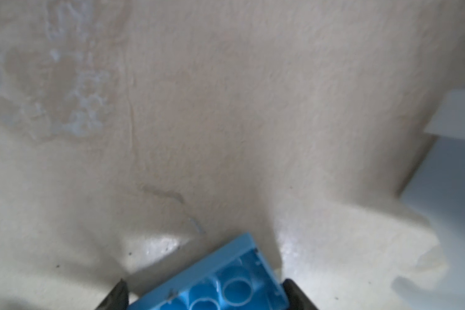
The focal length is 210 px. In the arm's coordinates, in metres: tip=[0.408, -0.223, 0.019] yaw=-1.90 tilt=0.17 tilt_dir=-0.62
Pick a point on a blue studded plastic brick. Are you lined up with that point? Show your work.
Blue studded plastic brick: at (219, 298)
Going straight down, the gripper lands at: (201, 290)
Offset right in the picture ~ 0.008 m
Offset up in the picture ~ -0.001 m
Picture right, in the arm's axes = (cos(yaw), sin(yaw)) = (cos(-1.90), sin(-1.90)) = (-0.323, -0.946)
Picture up, in the arm's axes = (-sin(yaw), cos(yaw)) = (0.946, -0.323)
Move = offset right * picture right + offset up * picture up = 0.008 * (-0.323, -0.946) + (-0.001) * (0.946, -0.323) = (-0.004, -0.007) m
Target = tip + move = (0.408, -0.223) + (-0.004, -0.007) = (0.404, -0.230) m
Distance to move = sqrt((-0.004)**2 + (-0.007)**2) = 0.008 m
Lined up (within 0.02 m)? 0.008 < 0.02, so yes
